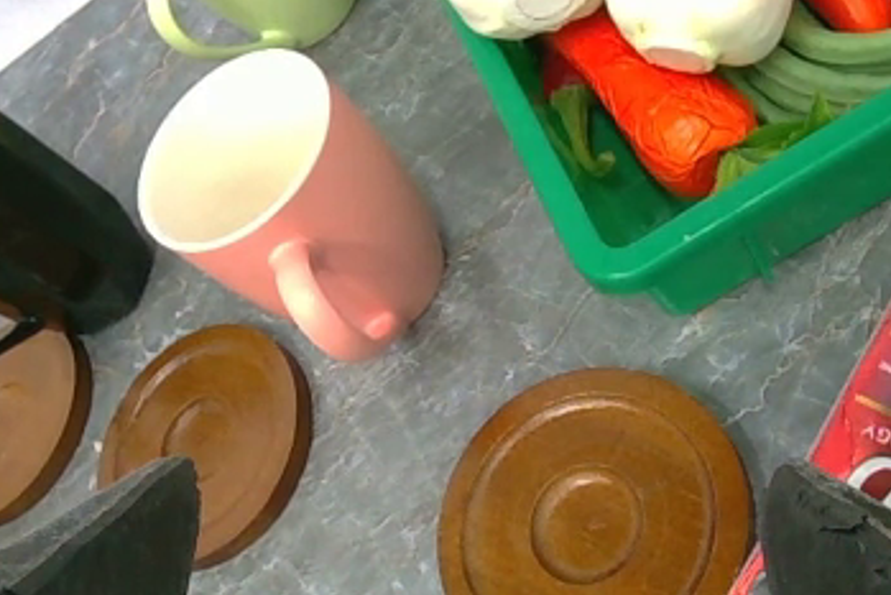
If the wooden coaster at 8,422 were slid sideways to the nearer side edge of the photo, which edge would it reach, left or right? left
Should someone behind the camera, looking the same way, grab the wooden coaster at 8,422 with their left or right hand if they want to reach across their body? right
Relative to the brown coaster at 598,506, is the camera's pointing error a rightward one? no
